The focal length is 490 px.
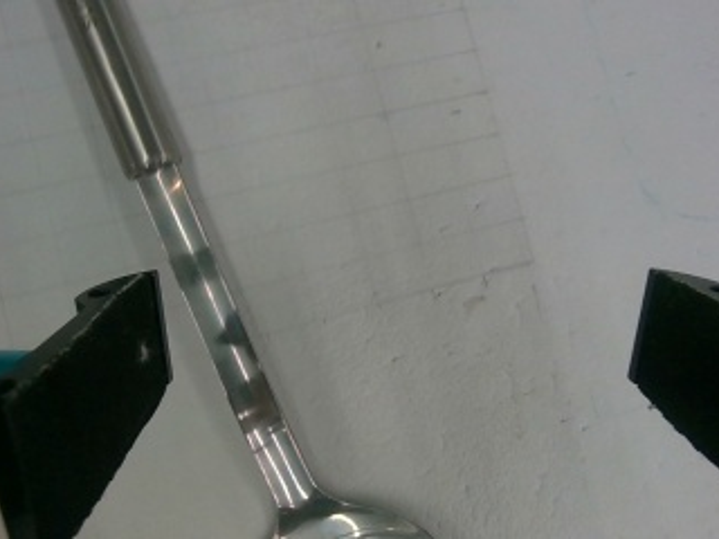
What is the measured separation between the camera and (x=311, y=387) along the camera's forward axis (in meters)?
0.203

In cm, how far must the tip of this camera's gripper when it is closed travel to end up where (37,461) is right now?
7.2

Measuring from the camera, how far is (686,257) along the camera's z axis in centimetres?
23.1

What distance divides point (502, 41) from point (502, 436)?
176mm

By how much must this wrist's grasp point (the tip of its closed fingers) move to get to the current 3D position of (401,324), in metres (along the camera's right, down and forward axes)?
(0.012, 0.015, 0.097)

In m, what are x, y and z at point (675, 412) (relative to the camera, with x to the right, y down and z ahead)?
(0.053, 0.024, 0.083)

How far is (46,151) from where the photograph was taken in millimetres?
190

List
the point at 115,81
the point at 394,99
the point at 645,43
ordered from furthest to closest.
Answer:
the point at 645,43 > the point at 394,99 > the point at 115,81

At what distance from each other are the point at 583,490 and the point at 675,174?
0.499 feet

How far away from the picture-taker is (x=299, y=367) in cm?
20.3

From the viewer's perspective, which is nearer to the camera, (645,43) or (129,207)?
(129,207)

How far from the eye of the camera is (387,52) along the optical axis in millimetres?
212

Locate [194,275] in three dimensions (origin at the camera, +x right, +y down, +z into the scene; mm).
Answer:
(-68, 2, 197)

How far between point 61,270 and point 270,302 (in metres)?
0.083

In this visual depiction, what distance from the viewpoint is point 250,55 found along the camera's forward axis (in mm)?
203

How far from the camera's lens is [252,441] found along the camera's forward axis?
19.9cm

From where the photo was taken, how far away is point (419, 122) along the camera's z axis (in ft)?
0.699

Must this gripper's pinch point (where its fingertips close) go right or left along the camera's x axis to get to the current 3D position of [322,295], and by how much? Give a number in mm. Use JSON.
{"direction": "left", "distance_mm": 21}

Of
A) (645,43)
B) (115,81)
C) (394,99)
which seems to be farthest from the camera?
(645,43)

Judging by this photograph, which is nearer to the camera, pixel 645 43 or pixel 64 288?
pixel 64 288

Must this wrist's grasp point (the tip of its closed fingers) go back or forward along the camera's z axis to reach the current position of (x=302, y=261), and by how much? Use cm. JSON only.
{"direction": "forward", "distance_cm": 9.1}

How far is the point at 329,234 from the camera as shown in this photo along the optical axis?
0.205 metres

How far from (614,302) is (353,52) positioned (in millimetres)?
161

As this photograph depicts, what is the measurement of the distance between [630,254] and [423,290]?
9.9 cm

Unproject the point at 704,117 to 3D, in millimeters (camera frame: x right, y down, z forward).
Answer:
(164, -72, 236)

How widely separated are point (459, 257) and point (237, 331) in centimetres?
10.0

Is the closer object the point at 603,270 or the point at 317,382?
the point at 317,382
